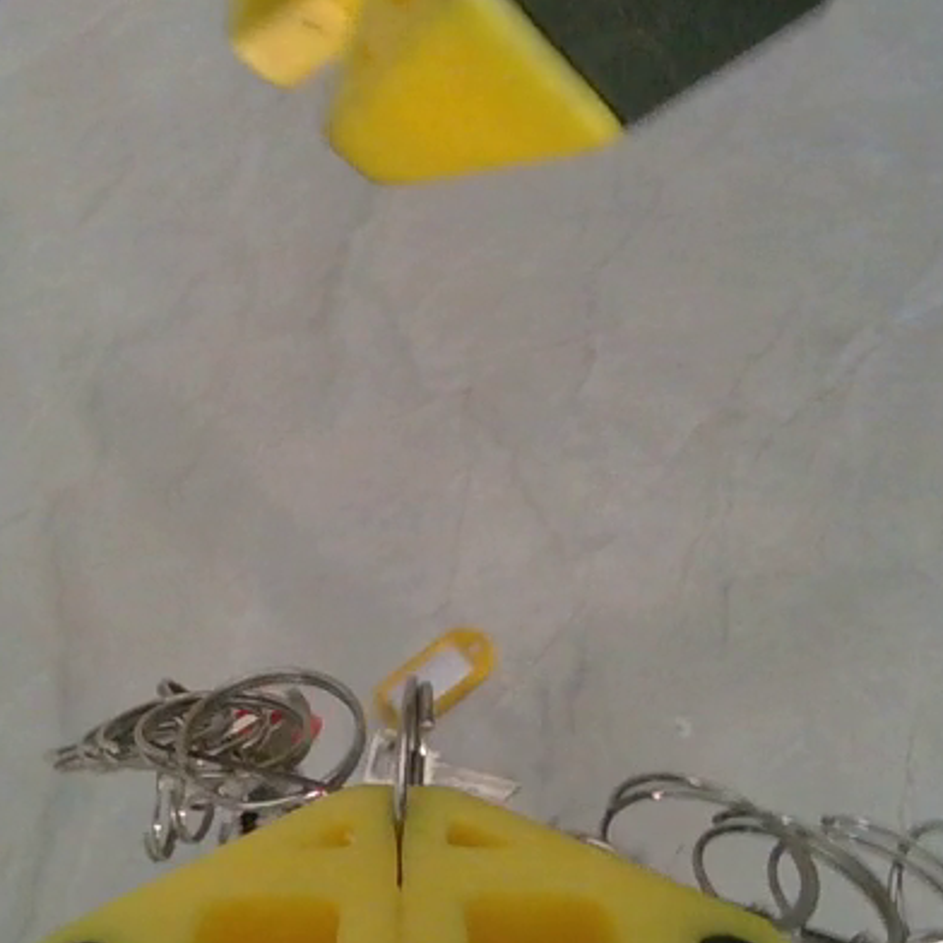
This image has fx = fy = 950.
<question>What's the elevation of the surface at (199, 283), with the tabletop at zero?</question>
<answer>It's 0 cm up.</answer>
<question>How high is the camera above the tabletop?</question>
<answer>The camera is at 33 cm.</answer>
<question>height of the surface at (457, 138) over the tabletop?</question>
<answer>It's 24 cm up.</answer>
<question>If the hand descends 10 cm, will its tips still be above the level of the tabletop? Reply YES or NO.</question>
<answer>YES</answer>
